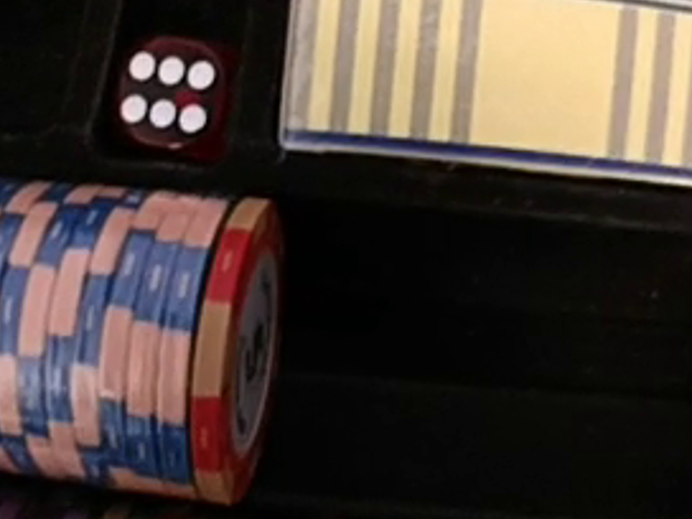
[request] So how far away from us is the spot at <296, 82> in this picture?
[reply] 4.3 inches.
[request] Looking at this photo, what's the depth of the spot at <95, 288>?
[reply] 3.8 inches.
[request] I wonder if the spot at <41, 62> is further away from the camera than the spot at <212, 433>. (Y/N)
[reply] Y.
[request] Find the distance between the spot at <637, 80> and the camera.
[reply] 4.1 inches.
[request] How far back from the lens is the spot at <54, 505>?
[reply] 4.3 inches.
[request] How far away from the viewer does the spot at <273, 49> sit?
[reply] 4.4 inches.
